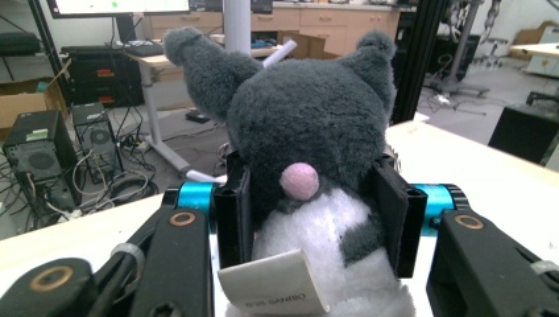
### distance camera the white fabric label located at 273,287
Somewhere near 68 mm.

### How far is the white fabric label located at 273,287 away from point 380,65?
approx 82 mm

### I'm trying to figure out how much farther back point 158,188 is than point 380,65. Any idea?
Around 1372 mm deeper.

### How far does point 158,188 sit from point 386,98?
It comes to 1531 mm.

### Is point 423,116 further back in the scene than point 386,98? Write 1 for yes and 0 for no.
1

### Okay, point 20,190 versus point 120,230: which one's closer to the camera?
Point 120,230, it seems.

